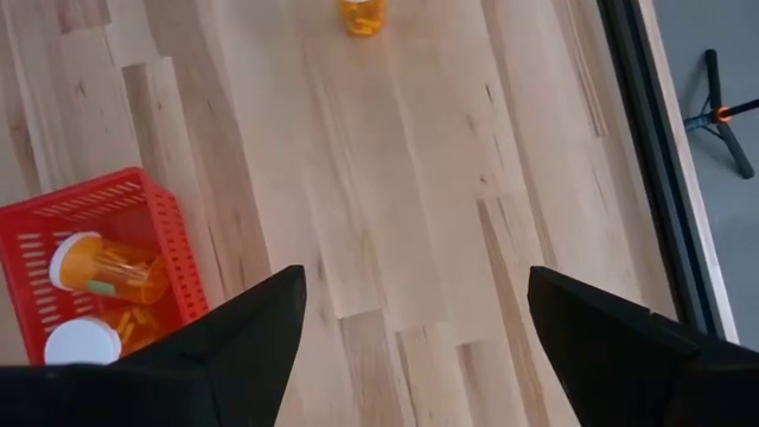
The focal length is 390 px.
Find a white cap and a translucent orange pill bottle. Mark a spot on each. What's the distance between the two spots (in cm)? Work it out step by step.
White cap: pixel (83, 342), depth ≈ 25.3 cm
Translucent orange pill bottle: pixel (364, 23), depth ≈ 30.6 cm
Offset across the image ≈ 30.0 cm
Depth offset = 30.6 - 25.3 = 5.3 cm
Distance = √(offset across the image² + depth offset²) = √(30.0² + 5.3²) = 30.5 cm
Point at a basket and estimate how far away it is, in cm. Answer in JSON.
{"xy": [116, 205], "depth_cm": 30.9}
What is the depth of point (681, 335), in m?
0.067
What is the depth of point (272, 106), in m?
0.324
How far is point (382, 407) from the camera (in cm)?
31.7
